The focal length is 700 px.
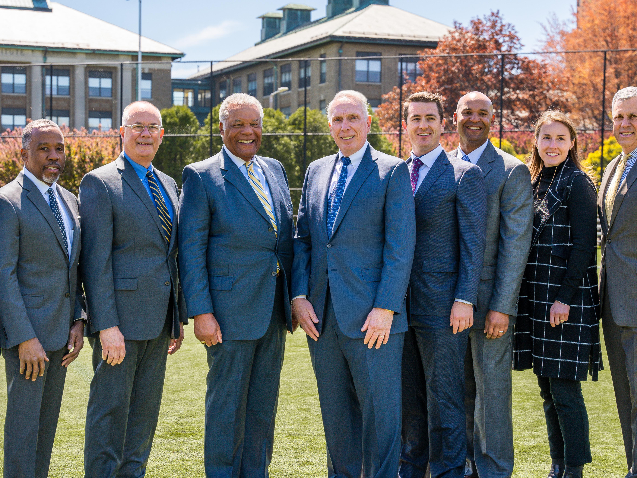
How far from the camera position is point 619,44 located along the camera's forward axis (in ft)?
98.0

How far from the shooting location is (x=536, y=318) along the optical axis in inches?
151

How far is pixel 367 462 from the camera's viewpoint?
11.5 feet

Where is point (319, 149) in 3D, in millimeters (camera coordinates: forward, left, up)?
(22678, -19, 2888)

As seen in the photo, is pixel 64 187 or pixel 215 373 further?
pixel 64 187

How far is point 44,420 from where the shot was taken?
10.7 ft

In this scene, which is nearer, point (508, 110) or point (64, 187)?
point (64, 187)

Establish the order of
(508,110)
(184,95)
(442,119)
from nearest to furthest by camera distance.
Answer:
(442,119) < (508,110) < (184,95)

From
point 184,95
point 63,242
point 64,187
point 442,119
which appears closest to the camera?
point 63,242

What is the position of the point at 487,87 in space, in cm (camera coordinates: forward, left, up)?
(2584, -616, 552)

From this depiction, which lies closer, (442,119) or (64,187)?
(442,119)

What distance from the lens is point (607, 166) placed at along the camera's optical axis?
3.78 m

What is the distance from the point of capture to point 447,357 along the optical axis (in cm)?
363

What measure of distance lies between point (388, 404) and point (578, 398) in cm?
111

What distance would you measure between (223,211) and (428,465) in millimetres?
1782

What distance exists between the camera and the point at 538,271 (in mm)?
3811

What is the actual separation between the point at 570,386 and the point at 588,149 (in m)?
21.7

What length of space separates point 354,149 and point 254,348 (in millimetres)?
1125

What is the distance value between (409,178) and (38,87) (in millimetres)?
38965

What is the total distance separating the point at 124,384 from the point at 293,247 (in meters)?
1.10

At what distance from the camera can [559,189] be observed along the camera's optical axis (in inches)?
150

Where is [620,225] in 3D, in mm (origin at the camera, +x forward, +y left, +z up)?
(3649, -1543, 71)

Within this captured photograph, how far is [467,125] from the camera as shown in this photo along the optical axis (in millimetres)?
3889
